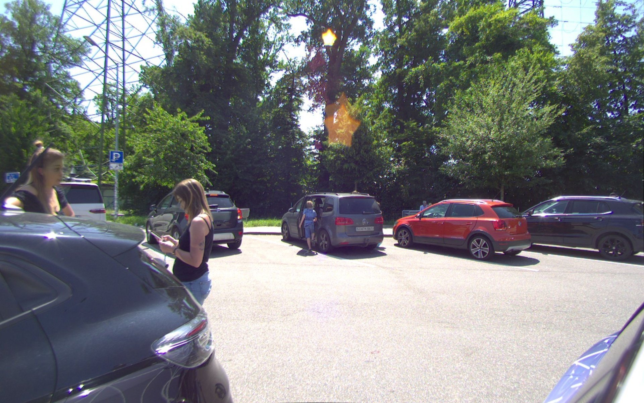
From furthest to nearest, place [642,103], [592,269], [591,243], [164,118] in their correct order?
[642,103] > [164,118] > [591,243] > [592,269]

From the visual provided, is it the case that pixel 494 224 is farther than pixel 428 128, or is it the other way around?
pixel 428 128

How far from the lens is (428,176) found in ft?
79.6

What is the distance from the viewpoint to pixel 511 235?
794 cm

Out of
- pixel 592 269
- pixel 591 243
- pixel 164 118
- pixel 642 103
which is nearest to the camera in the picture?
pixel 592 269

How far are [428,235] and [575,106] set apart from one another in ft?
59.9

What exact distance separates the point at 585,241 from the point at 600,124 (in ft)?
55.7

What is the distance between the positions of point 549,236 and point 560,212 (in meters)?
0.71

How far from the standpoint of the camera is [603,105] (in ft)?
71.0

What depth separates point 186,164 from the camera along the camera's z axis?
17937 mm

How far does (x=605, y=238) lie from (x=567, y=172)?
1446 cm

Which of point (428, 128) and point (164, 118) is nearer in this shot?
point (164, 118)

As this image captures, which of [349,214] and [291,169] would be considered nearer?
[349,214]

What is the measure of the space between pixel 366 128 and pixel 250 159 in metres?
12.1

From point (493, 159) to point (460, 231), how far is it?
32.6 feet

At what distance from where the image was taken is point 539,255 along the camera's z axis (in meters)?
8.88

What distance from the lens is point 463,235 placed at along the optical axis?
8700 millimetres

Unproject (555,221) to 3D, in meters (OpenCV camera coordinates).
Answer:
(6.70, 0.63, 9.37)

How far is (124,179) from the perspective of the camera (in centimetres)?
3022

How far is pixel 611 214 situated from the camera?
8.56 metres

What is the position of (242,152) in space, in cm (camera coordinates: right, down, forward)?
(-607, -344, 2666)

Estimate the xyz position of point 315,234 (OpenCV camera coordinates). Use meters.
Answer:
(-0.08, 1.00, 9.51)

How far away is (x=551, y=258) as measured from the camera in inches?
328
